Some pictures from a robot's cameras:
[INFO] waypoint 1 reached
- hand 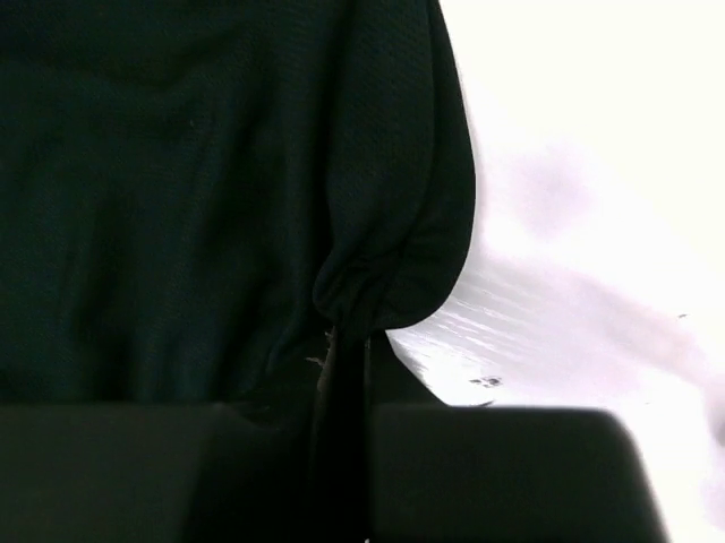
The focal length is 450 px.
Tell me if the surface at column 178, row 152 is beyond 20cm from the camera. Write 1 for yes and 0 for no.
0

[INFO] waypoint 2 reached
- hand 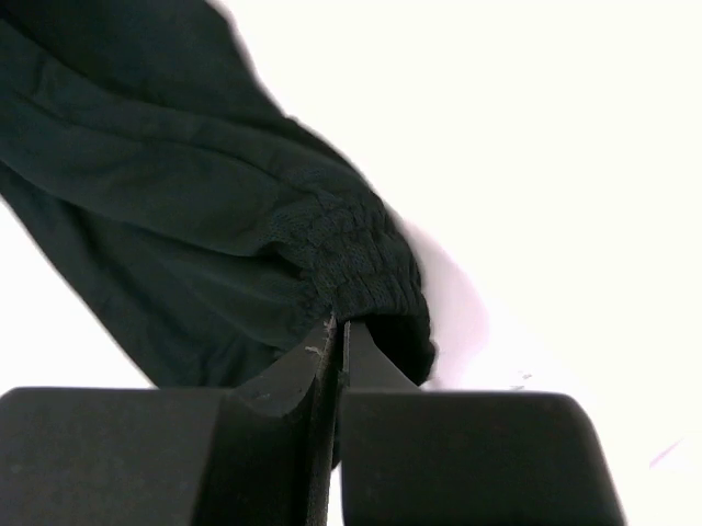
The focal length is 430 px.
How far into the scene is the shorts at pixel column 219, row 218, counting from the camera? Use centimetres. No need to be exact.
25cm

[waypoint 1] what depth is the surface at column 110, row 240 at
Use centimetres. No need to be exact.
16cm

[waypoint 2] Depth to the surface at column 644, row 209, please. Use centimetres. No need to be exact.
28cm

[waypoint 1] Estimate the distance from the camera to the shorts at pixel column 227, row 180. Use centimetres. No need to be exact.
15cm

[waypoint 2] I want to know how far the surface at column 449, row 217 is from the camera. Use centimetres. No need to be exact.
30cm

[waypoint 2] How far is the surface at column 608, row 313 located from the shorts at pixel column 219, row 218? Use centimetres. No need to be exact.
25cm

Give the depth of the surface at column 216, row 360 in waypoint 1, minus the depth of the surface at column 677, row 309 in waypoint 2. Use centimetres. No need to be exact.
-11cm

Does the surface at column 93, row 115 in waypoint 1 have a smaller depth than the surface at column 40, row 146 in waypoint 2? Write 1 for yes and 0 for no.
1

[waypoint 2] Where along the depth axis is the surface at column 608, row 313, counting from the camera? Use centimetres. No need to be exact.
28cm

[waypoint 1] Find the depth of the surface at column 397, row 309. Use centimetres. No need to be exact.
16cm

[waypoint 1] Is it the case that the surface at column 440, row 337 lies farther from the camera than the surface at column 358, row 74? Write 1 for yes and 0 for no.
1

